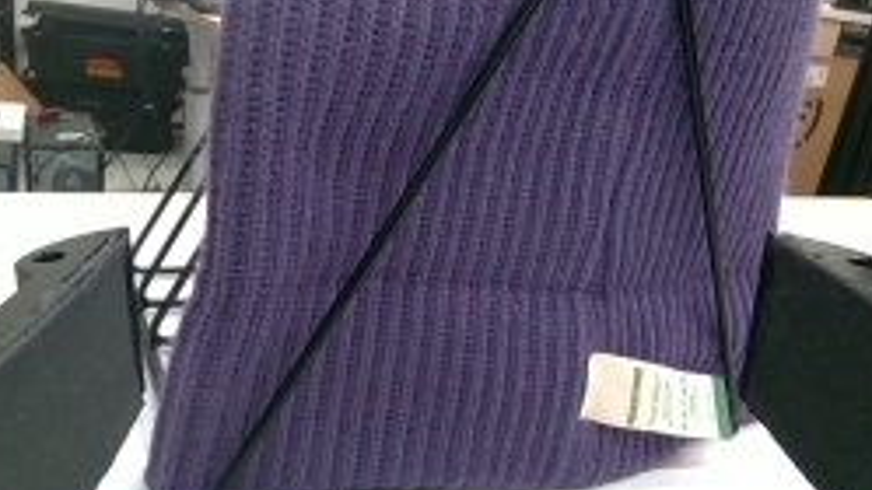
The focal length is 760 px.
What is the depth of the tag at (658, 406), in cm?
24.1
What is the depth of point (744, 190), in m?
0.24
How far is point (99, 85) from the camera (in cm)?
272.2
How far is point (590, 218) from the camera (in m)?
0.21
